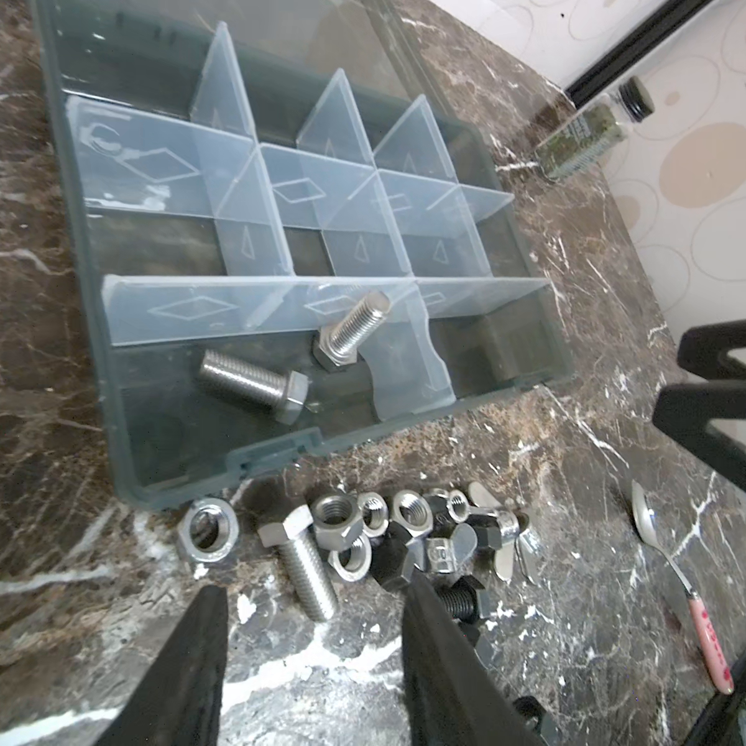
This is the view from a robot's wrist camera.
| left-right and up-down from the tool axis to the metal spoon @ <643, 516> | Right: 0.292 metres, down: 0.182 metres |
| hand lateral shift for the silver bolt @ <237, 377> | Left: 0.032 metres |
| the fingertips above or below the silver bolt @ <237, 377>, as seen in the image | Below |
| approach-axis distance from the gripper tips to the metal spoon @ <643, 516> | 0.209 metres |
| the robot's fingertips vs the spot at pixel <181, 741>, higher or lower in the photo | Higher |
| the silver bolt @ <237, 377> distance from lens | 0.191 metres |
